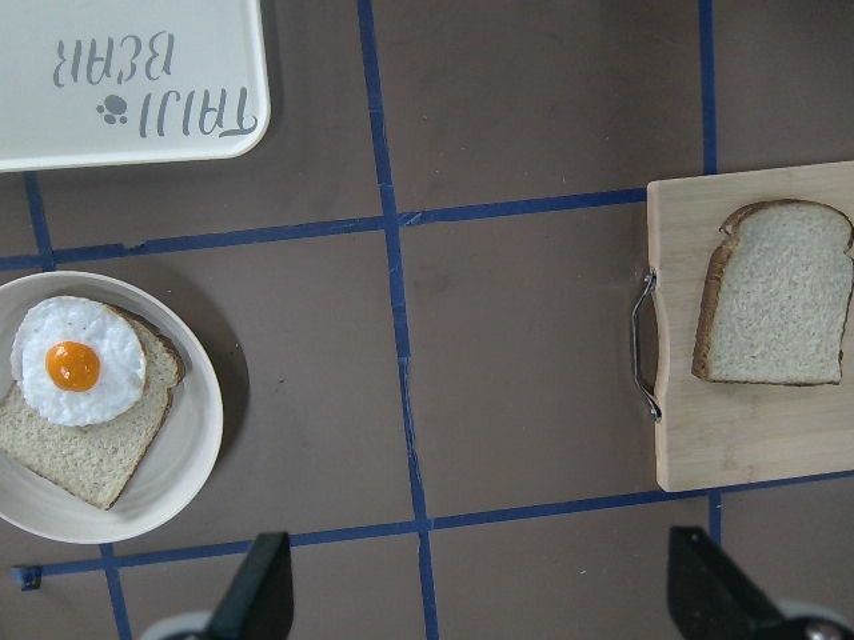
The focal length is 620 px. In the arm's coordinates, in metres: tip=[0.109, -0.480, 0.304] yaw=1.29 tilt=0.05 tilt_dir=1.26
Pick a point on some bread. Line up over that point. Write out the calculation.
Bread: pixel (781, 267)
Spot straight below the gripper: (424, 351)
Offset right in the image ≈ 0.256 m
Offset up in the image ≈ 0.057 m
Image right, in the arm's axes = (cos(yaw), sin(yaw)) = (cos(1.29), sin(1.29)) = (0.277, 0.961)
Image up, in the arm's axes = (-sin(yaw), cos(yaw)) = (-0.961, 0.277)
Move = offset right · image right + offset up · image up = 0.256 · (0.277, 0.961) + 0.057 · (-0.961, 0.277) = (0.016, 0.262) m
Target = tip + move = (0.109, -0.480) + (0.016, 0.262) = (0.125, -0.218) m
Length of the move = √(0.016² + 0.262²) = 0.262 m
Lined up before moving (within 0.02 m)? 0.262 ≥ 0.02, so no
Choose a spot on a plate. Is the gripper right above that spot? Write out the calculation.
Plate: pixel (176, 466)
Spot straight below the gripper: (424, 351)
Offset right in the image ≈ -0.187 m
Offset up in the image ≈ -0.080 m
Image right, in the arm's axes = (cos(yaw), sin(yaw)) = (cos(1.29), sin(1.29)) = (0.277, 0.961)
Image up, in the arm's axes = (-sin(yaw), cos(yaw)) = (-0.961, 0.277)
Move = offset right · image right + offset up · image up = -0.187 · (0.277, 0.961) + (-0.080) · (-0.961, 0.277) = (0.025, -0.202) m
Target = tip + move = (0.109, -0.480) + (0.025, -0.202) = (0.134, -0.682) m
Length of the move = √(0.025² + (-0.202)²) = 0.204 m
Lined up (within 0.02 m)? 0.204 ≥ 0.02, so no
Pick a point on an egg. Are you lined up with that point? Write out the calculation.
Egg: pixel (78, 356)
Spot straight below the gripper: (424, 351)
Offset right in the image ≈ -0.239 m
Offset up in the image ≈ 0.009 m
Image right, in the arm's axes = (cos(yaw), sin(yaw)) = (cos(1.29), sin(1.29)) = (0.277, 0.961)
Image up, in the arm's axes = (-sin(yaw), cos(yaw)) = (-0.961, 0.277)
Move = offset right · image right + offset up · image up = -0.239 · (0.277, 0.961) + 0.009 · (-0.961, 0.277) = (-0.075, -0.227) m
Target = tip + move = (0.109, -0.480) + (-0.075, -0.227) = (0.034, -0.707) m
Length of the move = √((-0.075)² + (-0.227)²) = 0.239 m
Lined up (within 0.02 m)? 0.239 ≥ 0.02, so no
